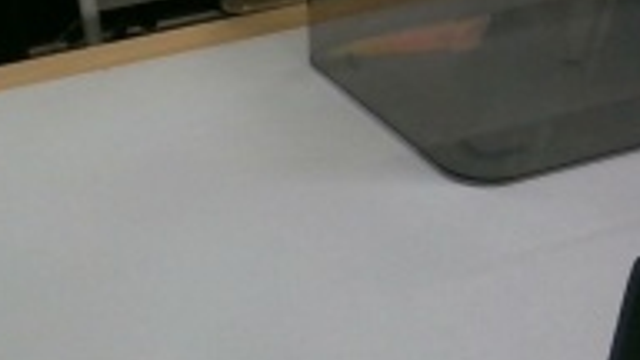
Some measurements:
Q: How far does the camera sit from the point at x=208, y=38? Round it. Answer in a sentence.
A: Its depth is about 0.51m.
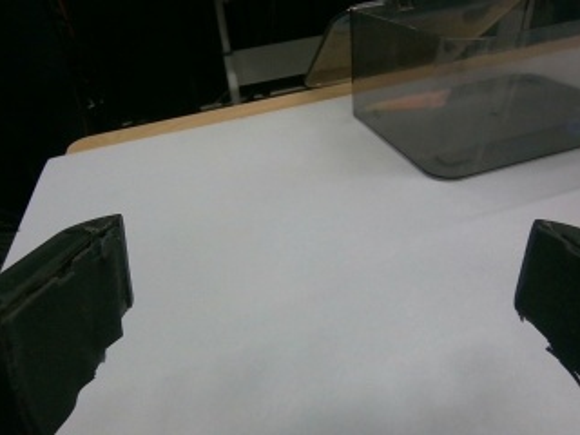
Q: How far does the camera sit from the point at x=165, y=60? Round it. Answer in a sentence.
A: Its depth is about 1.57m.
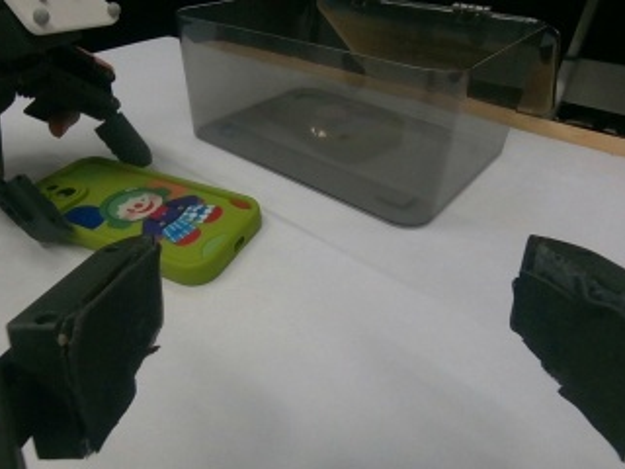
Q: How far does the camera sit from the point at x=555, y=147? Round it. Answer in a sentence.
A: Its depth is about 0.37m.
